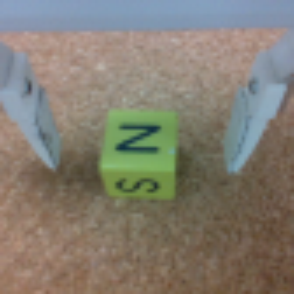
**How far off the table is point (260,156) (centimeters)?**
0.0 cm

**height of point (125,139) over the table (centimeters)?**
3.4 cm

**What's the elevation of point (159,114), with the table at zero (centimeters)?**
3.4 cm

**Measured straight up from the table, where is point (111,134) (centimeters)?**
3.4 cm

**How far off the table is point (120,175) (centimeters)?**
2.6 cm

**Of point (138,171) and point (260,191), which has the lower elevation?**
Point (260,191)

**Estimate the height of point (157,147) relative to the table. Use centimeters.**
3.3 cm

